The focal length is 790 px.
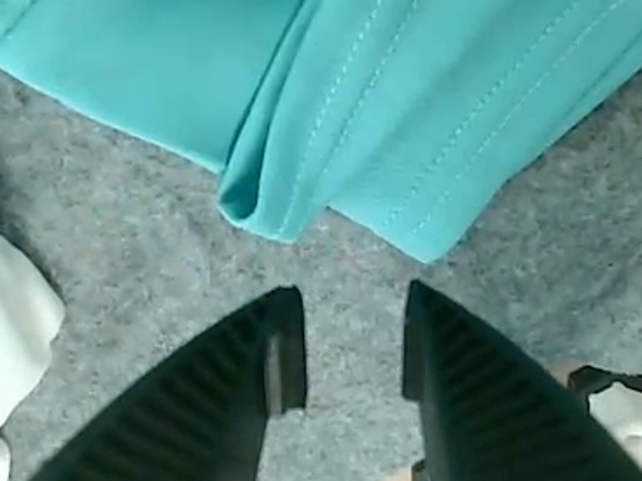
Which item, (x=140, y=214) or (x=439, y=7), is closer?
(x=439, y=7)

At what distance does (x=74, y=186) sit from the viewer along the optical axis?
0.588 ft

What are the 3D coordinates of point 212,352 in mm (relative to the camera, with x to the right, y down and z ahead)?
(-16, 16, 116)

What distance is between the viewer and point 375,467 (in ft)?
0.782

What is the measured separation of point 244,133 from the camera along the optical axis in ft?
0.528

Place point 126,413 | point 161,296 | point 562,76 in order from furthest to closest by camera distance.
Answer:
point 161,296 → point 562,76 → point 126,413

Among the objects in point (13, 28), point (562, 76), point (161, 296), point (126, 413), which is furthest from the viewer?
point (161, 296)

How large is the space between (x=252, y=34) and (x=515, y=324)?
110mm

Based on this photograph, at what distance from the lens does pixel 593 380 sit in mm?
227

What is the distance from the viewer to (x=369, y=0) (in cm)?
14.9

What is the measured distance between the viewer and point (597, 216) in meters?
0.195

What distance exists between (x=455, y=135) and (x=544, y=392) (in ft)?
0.257

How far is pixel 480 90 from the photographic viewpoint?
0.544 feet

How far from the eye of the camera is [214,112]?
6.30 inches

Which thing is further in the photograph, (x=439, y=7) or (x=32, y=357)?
(x=32, y=357)

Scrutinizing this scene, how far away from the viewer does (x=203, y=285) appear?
19.8 centimetres

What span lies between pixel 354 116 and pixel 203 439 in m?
0.083

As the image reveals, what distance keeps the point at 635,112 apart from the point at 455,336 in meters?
0.090

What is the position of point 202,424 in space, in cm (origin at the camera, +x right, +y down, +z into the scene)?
(-1.5, 2.3, 10.2)

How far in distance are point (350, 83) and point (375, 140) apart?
0.56 inches

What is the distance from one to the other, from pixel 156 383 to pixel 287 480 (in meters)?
0.141

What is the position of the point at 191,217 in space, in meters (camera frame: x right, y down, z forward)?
(-0.030, -0.005, 0.186)
